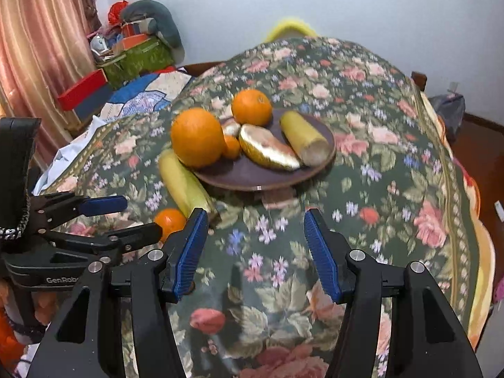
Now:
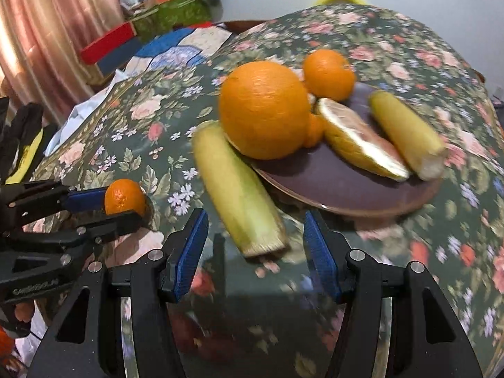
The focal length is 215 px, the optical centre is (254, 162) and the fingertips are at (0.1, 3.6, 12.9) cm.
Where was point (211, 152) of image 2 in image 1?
[169, 168]
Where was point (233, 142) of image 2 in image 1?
[180, 159]
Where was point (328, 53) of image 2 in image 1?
[249, 92]
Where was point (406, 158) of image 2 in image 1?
[297, 154]
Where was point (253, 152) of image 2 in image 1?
[191, 163]
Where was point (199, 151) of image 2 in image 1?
[163, 170]
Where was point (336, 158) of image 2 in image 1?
[250, 162]
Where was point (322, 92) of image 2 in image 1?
[245, 120]
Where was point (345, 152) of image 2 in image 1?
[254, 157]
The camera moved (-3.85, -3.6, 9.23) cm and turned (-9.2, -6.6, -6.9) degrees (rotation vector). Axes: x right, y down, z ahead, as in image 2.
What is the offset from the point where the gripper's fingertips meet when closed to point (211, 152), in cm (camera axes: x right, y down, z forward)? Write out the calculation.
In image 1: (169, 168)
Lens distortion: small
With the camera's turn undone = (169, 168) rotated by (9.2, 6.6, 6.9) degrees = (198, 125)
Disparity in y = 125 - 152 = -27 px
Pixels from centre = 125 - 162 = -37 px
Depth = (focal length · move down - pixels from centre · move ahead) / disparity = (215 · (-3.6) - (-37) · 9.23) / (-27) = (-774 - (-341.51)) / (-27) = -432.49 / (-27) = 16.0 cm
Right of the camera = (x - centre x) · depth / focal length = (211 - 254) · 16.0 / 215 = -3.2 cm
Down from the camera = (y - centre y) · depth / focal length = (152 - 162) · 16.0 / 215 = -0.7 cm
Offset = (right, down, depth) - fingertips = (-3.2, -0.7, 16.0) - (0.1, 3.6, 12.9) = (-3.3, -4.3, 3.1) cm
Is that point where the fingertips would close? no
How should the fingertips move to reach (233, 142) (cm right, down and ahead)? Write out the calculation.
In image 1: (180, 159)
Lens distortion: small
With the camera's turn undone = (180, 159) rotated by (9.2, 6.6, 6.9) degrees = (209, 117)
Disparity in y = 117 - 142 = -25 px
Pixels from centre = 117 - 162 = -45 px
Depth = (focal length · move down - pixels from centre · move ahead) / disparity = (215 · (-3.6) - (-45) · 9.23) / (-25) = (-774 - (-415.35)) / (-25) = -358.65 / (-25) = 14.3 cm
Right of the camera = (x - centre x) · depth / focal length = (233 - 254) · 14.3 / 215 = -1.4 cm
Down from the camera = (y - centre y) · depth / focal length = (142 - 162) · 14.3 / 215 = -1.3 cm
Offset = (right, down, depth) - fingertips = (-1.4, -1.3, 14.3) - (0.1, 3.6, 12.9) = (-1.5, -4.9, 1.4) cm
Is that point where the fingertips would close? no
